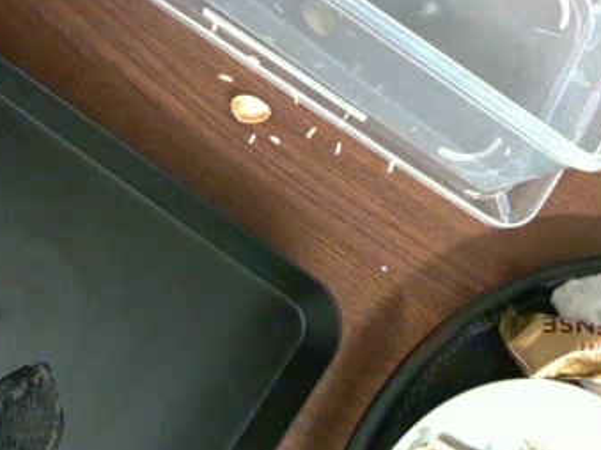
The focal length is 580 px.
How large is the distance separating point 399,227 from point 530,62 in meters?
0.136

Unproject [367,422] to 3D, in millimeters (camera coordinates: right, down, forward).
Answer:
(32, 91, 270)

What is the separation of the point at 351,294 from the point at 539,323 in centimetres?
9.5

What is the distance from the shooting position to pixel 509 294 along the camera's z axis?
11.50 inches

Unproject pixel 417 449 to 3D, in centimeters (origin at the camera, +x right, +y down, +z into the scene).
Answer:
(5.7, 10.7, 27.8)

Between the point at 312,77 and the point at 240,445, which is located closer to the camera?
the point at 240,445

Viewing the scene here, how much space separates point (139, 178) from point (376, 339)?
143 millimetres

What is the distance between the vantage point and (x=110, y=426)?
0.273 metres

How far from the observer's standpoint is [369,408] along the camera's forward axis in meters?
0.275

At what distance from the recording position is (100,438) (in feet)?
0.892

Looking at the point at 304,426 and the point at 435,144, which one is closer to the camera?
the point at 304,426

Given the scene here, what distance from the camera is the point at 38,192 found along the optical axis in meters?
0.284

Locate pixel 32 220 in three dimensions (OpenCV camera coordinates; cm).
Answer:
(-12.6, -0.3, 28.2)

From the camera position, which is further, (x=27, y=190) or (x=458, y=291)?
(x=458, y=291)

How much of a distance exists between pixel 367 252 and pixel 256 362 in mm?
79

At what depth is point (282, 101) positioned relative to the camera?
1.017 feet

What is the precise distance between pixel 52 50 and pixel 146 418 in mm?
188

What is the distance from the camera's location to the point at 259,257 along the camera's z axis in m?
0.283

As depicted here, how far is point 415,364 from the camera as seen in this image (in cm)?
27.8

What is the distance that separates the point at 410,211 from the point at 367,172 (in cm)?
3.2

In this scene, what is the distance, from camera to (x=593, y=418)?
0.922 ft
